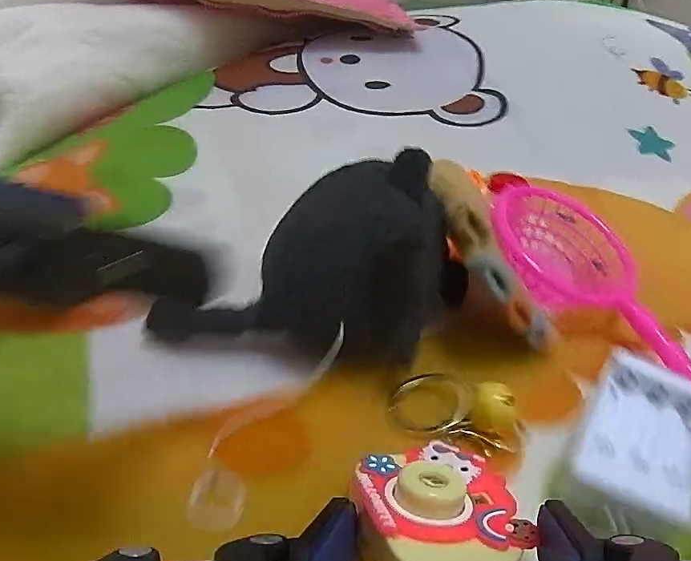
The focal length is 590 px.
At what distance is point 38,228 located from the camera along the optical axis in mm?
105

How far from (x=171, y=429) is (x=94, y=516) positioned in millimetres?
46

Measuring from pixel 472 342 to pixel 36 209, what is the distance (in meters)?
0.191

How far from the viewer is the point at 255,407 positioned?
219mm

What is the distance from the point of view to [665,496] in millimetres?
164

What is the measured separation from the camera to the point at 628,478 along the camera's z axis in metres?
0.171

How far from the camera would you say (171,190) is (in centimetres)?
37.3

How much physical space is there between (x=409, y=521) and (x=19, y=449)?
5.94 inches

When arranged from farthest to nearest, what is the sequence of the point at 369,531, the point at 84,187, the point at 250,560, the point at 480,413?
the point at 84,187, the point at 480,413, the point at 369,531, the point at 250,560

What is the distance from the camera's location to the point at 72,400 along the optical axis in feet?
0.709

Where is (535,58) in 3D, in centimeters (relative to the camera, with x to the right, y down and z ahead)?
(17.3, -21.9, 53.1)

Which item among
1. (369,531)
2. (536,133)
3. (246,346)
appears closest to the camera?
(369,531)

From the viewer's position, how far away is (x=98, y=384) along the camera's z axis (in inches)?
8.90

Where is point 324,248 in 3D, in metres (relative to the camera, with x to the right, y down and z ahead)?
(-0.008, -0.012, 0.218)

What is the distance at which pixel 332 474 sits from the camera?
0.192m

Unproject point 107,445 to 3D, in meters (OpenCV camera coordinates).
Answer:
(-0.087, 0.055, 0.198)

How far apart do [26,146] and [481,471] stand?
42.3cm

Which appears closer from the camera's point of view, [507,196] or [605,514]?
[605,514]

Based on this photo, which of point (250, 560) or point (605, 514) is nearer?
point (250, 560)

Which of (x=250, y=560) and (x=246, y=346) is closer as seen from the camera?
(x=250, y=560)

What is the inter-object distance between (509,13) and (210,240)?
46.8 centimetres

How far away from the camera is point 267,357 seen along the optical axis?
24.4cm

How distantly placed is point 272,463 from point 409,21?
477 millimetres
